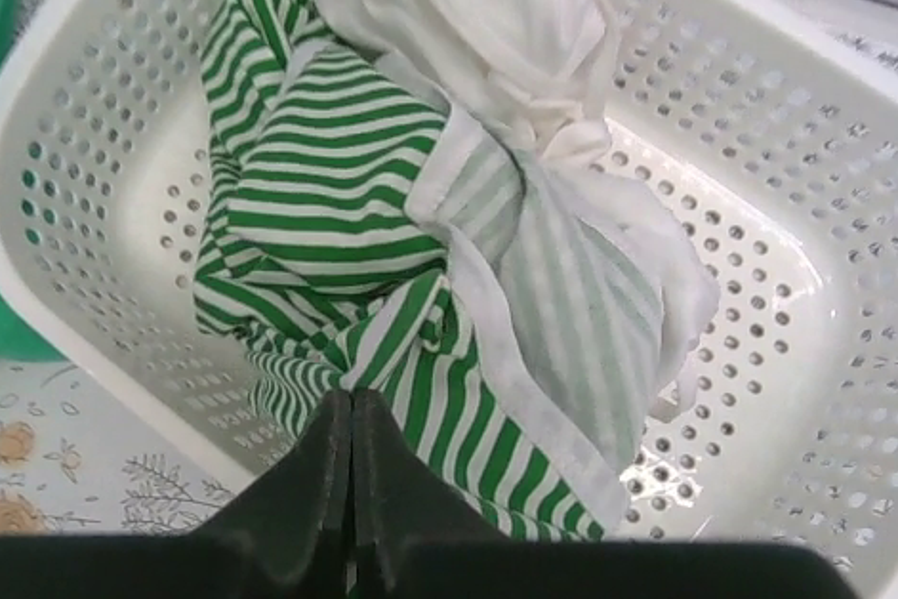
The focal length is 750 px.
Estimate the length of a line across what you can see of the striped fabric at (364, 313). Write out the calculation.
Real size ~ 12.9 cm
Edge pixels: (267, 415), (515, 156)
Size in pixels = sqrt((515 - 267)**2 + (415 - 156)**2) = 359 px
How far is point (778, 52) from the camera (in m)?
0.262
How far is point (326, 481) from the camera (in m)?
0.095
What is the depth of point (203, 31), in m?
0.342
